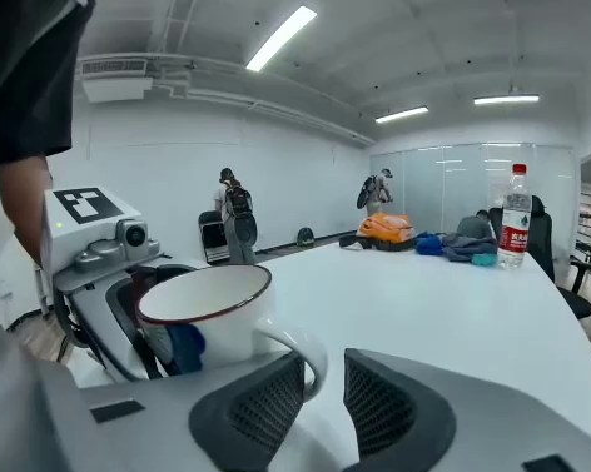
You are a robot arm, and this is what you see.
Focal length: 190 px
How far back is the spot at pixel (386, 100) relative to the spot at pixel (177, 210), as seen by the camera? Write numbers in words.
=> One hundred two centimetres.
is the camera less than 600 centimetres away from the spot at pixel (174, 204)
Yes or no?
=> Yes.
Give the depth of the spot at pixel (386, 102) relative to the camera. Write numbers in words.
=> Four hundred twenty centimetres.
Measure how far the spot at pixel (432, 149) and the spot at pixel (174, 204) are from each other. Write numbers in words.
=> Five hundred eighty-five centimetres.
